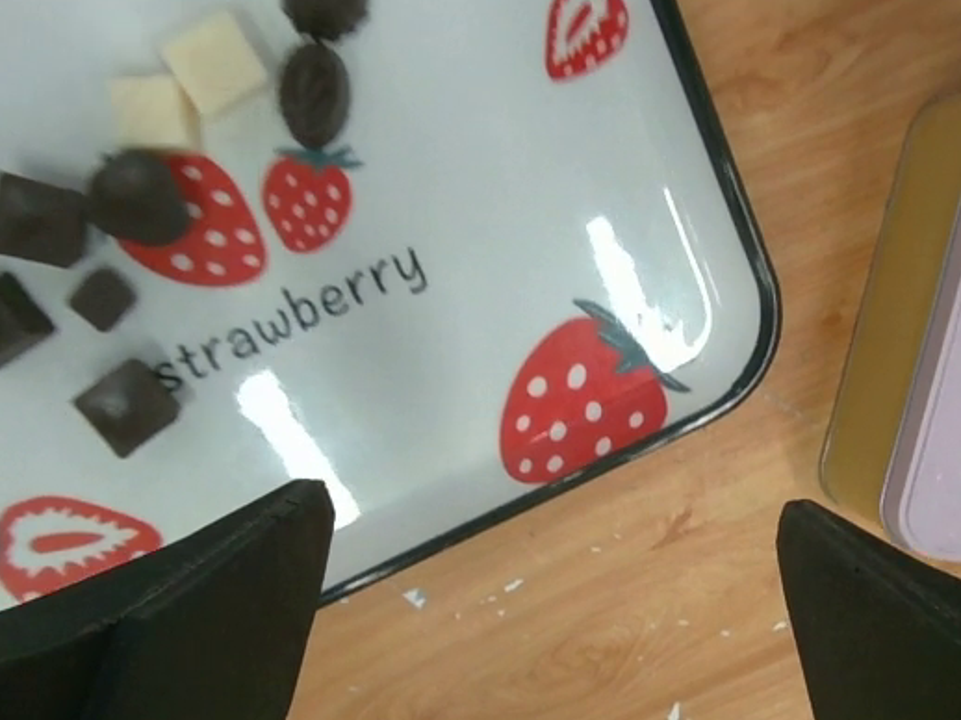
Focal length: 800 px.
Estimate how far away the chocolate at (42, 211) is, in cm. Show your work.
Physical size ≈ 2.6 cm
Edges: (32, 261), (48, 184)
Apparent size = √((48 − 32)² + (261 − 184)²) = 79 px
Depth = focal length × physical size / apparent size = 800 × 2.6 / 79 = 26.3 cm
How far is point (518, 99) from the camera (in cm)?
30.1
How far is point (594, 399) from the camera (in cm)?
32.7
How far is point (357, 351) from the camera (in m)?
0.309
